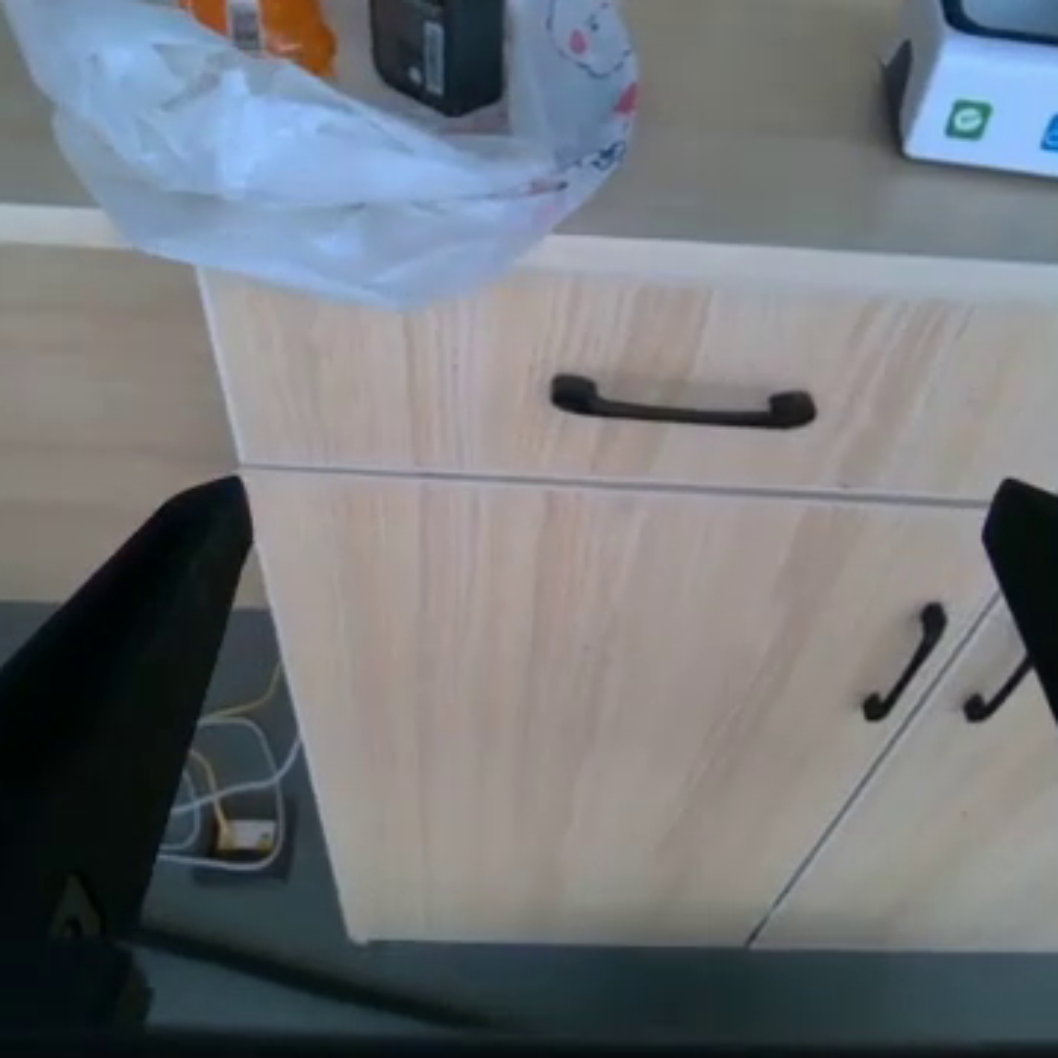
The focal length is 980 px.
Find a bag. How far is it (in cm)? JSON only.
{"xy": [271, 174], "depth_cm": 31.6}
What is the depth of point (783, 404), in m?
0.460
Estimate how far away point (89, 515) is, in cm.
119.1
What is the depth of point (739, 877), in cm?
91.4
